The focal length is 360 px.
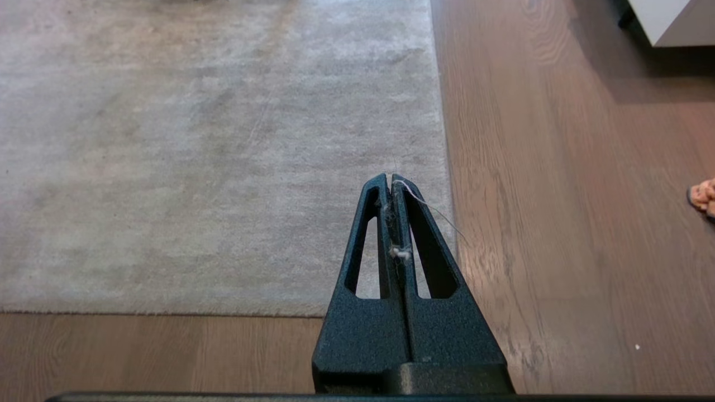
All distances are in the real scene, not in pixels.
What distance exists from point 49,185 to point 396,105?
857mm

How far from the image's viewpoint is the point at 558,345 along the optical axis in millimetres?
644

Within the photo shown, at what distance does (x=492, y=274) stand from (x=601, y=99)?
56.2 cm

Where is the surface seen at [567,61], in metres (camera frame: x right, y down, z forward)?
(0.567, -0.395, 0.958)

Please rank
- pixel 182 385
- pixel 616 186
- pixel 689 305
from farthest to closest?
1. pixel 616 186
2. pixel 689 305
3. pixel 182 385

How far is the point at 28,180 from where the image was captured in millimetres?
856

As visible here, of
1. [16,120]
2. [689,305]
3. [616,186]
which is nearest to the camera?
[689,305]

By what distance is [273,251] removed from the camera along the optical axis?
2.463 feet

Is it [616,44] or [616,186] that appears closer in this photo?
[616,186]

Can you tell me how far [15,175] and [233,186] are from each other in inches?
21.40

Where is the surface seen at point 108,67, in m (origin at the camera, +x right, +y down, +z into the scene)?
(-0.713, -0.406, 1.025)

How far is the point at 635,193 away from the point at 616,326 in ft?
0.991

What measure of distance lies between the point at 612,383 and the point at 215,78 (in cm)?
112.1

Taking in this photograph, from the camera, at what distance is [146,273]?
0.740 m

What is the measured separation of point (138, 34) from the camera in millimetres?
1086

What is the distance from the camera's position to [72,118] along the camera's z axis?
0.939 m

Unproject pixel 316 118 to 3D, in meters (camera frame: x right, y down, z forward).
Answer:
(-0.102, -0.224, 0.902)

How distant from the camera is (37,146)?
903 mm

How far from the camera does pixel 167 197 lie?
2.686 feet

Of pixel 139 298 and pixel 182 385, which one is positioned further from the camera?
pixel 139 298

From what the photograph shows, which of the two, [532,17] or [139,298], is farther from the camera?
[532,17]

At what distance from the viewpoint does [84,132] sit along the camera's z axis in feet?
3.011

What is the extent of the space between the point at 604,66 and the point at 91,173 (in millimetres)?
1330
